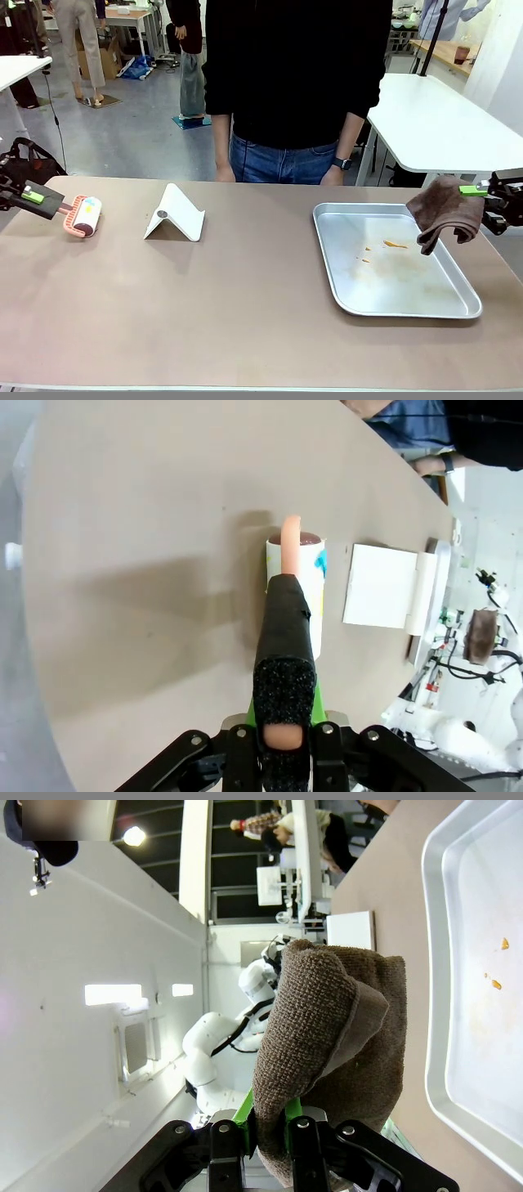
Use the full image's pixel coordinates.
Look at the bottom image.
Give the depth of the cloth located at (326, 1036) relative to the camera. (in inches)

Roughly 4.9in from the viewpoint.

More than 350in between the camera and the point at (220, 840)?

No.

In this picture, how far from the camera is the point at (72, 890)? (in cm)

It's roughly 202.0cm from the lens.

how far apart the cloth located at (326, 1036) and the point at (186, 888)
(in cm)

About 576.8cm, straight-line.

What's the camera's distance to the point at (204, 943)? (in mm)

I'd say 5709mm.

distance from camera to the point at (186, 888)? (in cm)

Approximately 526.1cm.

